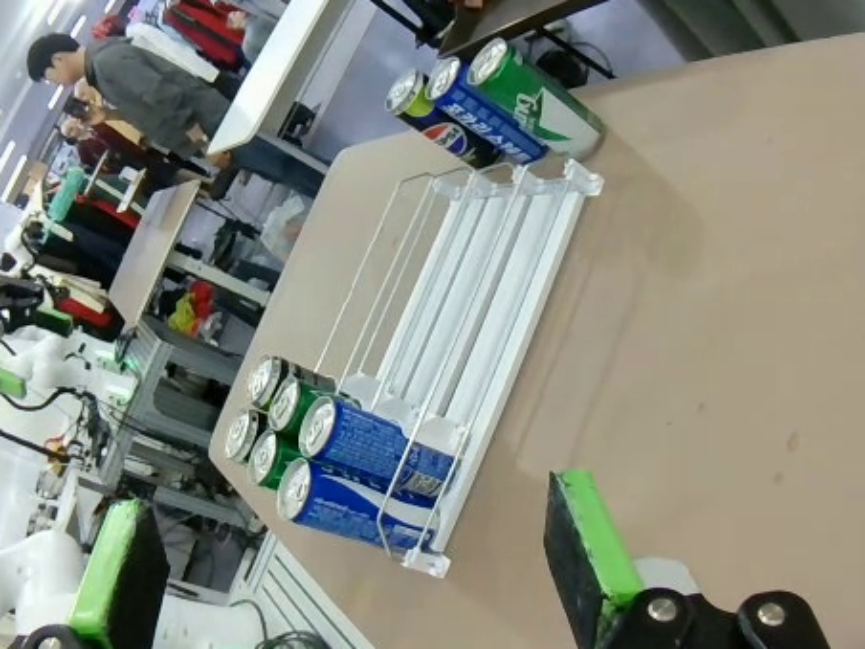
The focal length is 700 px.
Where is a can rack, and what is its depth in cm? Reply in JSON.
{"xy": [500, 221], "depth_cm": 69.6}
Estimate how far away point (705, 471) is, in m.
0.401
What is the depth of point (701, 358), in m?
0.439
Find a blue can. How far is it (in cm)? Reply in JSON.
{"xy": [448, 90], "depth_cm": 63.8}
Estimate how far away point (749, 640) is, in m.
0.087
